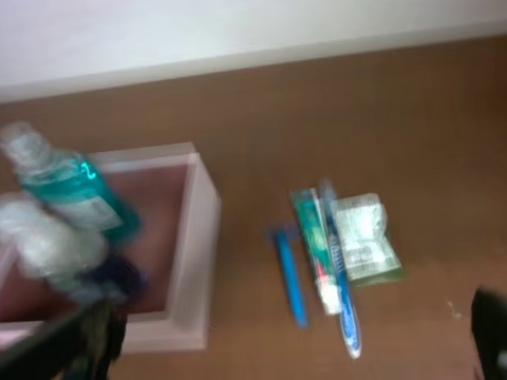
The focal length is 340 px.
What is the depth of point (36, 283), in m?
0.380
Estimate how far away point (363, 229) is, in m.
0.370
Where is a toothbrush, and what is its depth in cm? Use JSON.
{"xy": [348, 315], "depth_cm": 33.5}
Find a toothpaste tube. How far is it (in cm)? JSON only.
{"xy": [305, 196], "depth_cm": 44.7}
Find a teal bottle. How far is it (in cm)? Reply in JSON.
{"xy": [61, 178], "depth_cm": 33.8}
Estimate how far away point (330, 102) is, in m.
0.557
